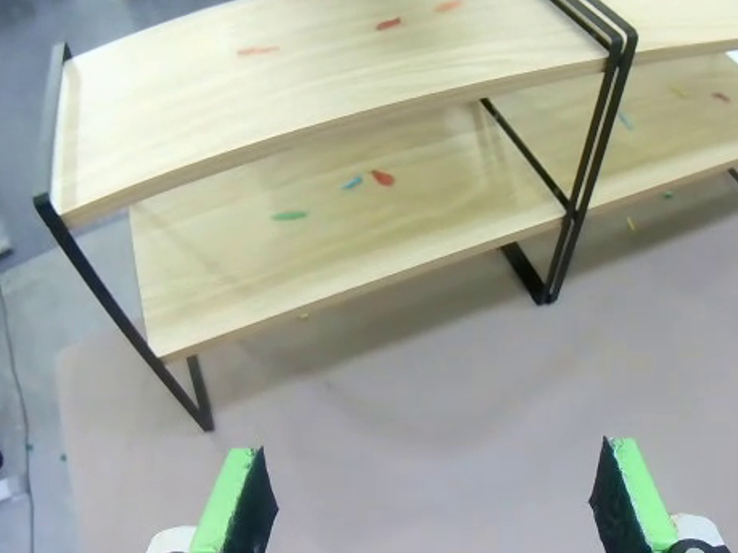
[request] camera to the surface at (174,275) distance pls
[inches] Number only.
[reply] 20.4
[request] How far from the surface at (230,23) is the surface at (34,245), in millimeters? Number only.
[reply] 1717
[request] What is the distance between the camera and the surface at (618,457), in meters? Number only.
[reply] 0.115
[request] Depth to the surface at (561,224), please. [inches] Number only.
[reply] 21.2
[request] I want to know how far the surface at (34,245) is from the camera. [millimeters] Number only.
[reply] 1790
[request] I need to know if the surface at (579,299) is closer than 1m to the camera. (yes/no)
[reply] yes
